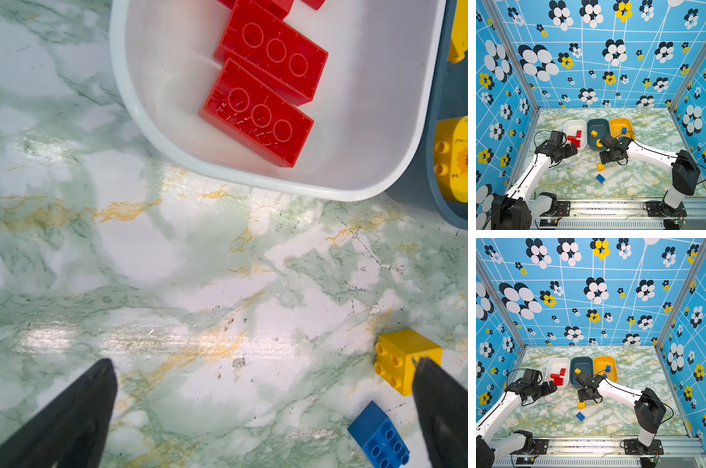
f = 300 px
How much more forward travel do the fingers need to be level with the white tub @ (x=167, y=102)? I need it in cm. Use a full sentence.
The remaining forward travel before the fingers are even with the white tub @ (x=167, y=102) is 12.8 cm.
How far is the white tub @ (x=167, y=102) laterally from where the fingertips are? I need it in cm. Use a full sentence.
Relative to the jaws, the side-to-side position of the white tub @ (x=167, y=102) is 5.5 cm left.
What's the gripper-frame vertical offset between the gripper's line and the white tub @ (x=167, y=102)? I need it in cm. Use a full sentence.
The TCP, moving up or down in the tool frame to center on the white tub @ (x=167, y=102), needs to go 5.4 cm up.
